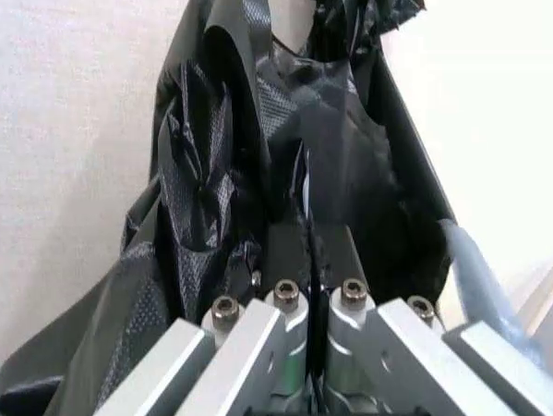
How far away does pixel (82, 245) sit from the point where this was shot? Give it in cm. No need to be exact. Approx. 22 cm
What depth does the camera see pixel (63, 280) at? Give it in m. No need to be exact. Approx. 0.22 m
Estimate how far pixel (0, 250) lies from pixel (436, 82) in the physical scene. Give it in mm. Approx. 364 mm
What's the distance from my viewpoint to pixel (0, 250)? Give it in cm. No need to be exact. Approx. 20 cm
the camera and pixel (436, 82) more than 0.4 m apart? Nope
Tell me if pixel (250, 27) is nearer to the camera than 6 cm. Nope
